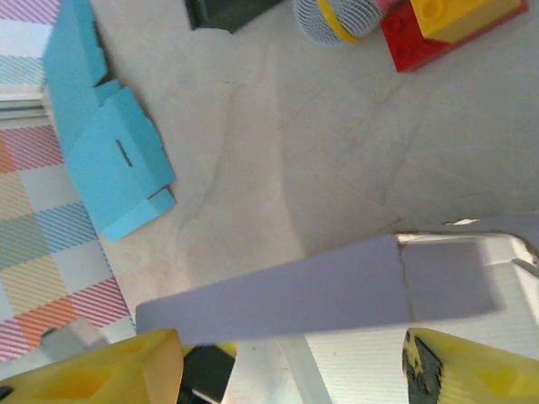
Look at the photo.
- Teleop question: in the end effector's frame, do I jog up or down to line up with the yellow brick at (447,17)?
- up
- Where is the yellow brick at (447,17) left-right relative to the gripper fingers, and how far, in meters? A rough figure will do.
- right by 0.07 meters
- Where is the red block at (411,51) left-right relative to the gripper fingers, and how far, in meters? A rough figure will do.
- right by 0.07 meters
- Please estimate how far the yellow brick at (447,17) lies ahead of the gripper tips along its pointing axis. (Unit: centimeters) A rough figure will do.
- about 10 centimeters
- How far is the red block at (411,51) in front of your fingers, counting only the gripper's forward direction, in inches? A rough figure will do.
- about 6 inches
